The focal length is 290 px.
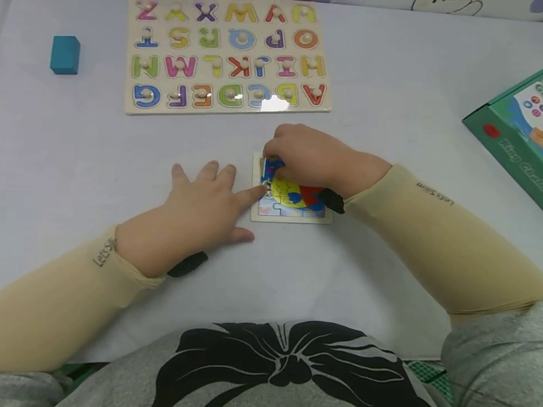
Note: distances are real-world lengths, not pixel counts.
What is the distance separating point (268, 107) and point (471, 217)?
302 mm

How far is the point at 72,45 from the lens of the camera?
0.423 m

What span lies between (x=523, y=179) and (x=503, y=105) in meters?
0.123

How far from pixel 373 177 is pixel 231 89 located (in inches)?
10.39

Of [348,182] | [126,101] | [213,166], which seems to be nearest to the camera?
[348,182]

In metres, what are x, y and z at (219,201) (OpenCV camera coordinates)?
(-0.055, -0.003, 0.315)

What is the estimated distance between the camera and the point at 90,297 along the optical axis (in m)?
0.251

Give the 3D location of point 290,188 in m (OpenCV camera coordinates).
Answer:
(0.026, -0.023, 0.406)

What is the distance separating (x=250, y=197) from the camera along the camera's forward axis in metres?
0.360

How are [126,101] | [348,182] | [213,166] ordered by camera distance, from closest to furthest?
[348,182] < [213,166] < [126,101]

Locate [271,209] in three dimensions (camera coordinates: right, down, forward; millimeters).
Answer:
(0, 9, 397)

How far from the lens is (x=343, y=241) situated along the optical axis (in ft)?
1.303

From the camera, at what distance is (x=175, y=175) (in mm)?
351

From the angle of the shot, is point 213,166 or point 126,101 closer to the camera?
point 213,166

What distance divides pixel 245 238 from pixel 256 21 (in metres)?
0.387

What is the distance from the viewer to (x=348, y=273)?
38.6 centimetres

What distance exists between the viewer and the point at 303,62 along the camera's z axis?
18.00 inches

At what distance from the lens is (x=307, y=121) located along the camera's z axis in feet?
1.462

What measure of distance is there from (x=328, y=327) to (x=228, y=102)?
0.349m

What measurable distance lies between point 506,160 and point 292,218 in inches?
13.27

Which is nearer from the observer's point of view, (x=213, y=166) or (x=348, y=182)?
(x=348, y=182)

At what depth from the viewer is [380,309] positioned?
38.0cm

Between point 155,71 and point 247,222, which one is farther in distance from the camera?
point 155,71
